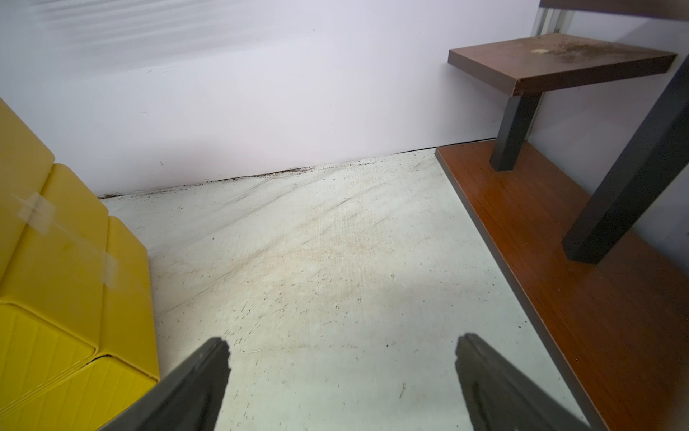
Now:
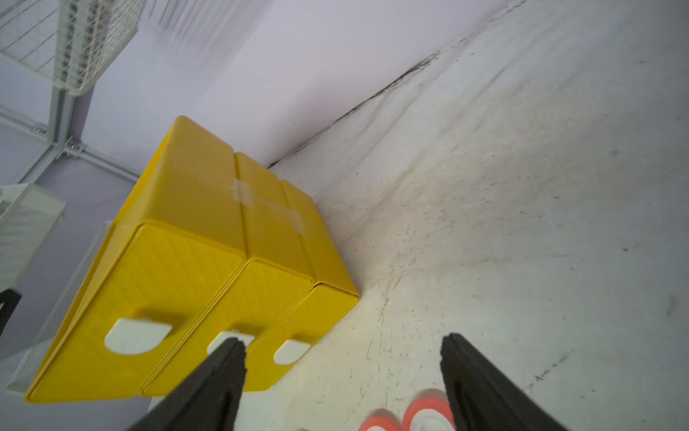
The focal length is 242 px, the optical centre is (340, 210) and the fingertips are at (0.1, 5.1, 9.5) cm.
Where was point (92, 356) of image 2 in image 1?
out of view
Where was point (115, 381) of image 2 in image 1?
out of view
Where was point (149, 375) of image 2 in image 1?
out of view
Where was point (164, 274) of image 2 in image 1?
out of view
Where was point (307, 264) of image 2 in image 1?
[99, 326]
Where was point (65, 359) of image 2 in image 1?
out of view
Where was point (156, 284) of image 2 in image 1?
out of view
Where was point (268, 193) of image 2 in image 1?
[84, 227]
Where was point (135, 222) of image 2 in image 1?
out of view
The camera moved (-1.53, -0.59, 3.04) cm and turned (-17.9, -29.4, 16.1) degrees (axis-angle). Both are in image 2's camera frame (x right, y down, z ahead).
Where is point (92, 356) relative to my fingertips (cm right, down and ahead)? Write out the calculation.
In image 1: out of view, so can't triangulate
Depth ≈ 18.3 cm
Right of the camera ≈ -18.8 cm
Down from the camera ≈ 10.4 cm
From the fingertips = (right, down, depth) - fingertips = (-18.8, 10.4, 18.3) - (0.1, 5.1, 9.5) = (-18.9, 5.3, 8.8) cm
If I closed now, would that point be between the fingertips? no
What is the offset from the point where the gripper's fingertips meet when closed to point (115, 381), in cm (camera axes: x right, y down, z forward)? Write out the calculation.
In image 1: out of view, so can't triangulate
Depth ≈ 20.6 cm
Right of the camera ≈ -19.2 cm
Down from the camera ≈ 13.7 cm
From the fingertips = (right, down, depth) - fingertips = (-19.2, 13.7, 20.6) - (0.1, 5.1, 9.5) = (-19.3, 8.6, 11.1) cm
If I closed now, would that point be between the fingertips? no
